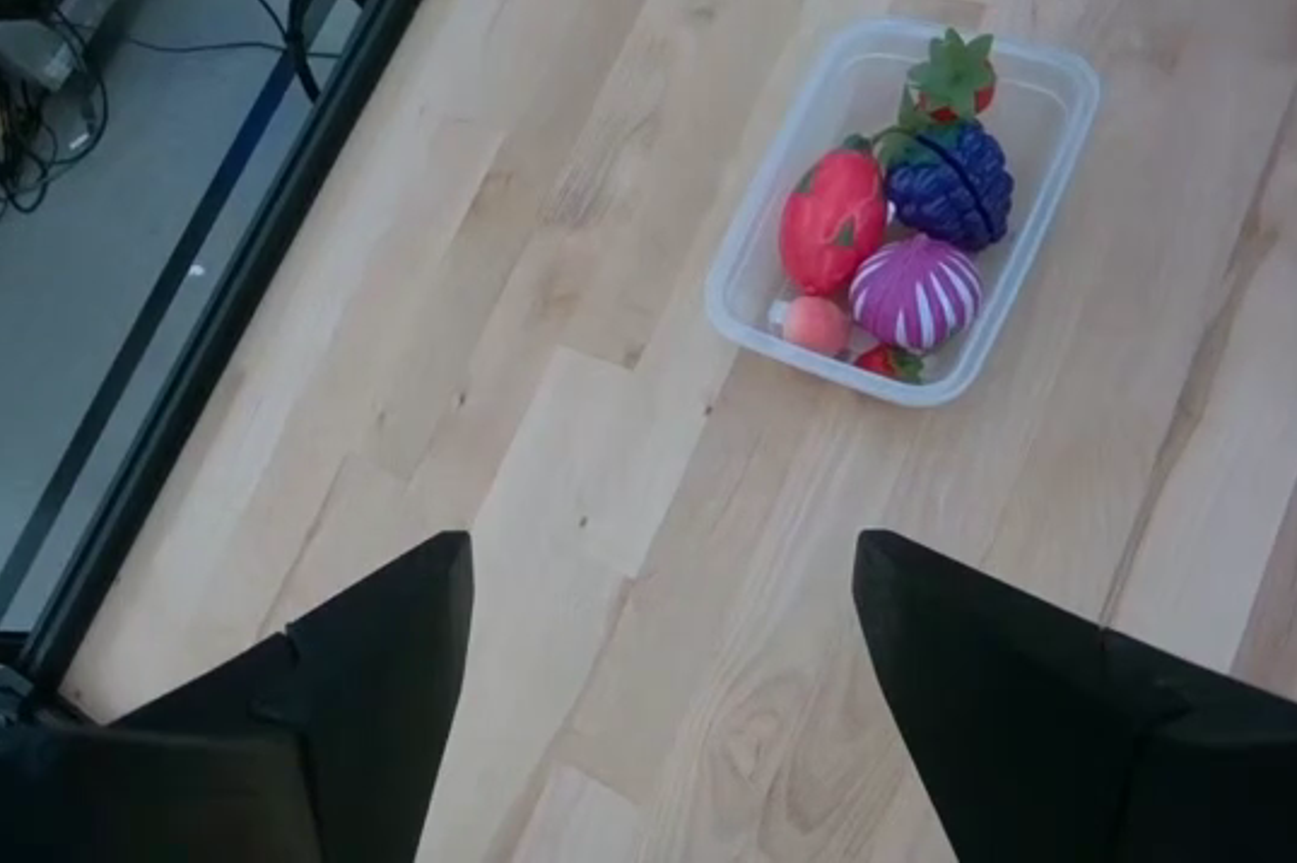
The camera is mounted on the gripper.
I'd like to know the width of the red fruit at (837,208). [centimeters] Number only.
6.1

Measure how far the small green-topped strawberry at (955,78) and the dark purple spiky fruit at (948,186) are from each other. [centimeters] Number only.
4.6

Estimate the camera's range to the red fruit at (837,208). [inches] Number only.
13.7

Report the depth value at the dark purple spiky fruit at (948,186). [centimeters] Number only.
33.2

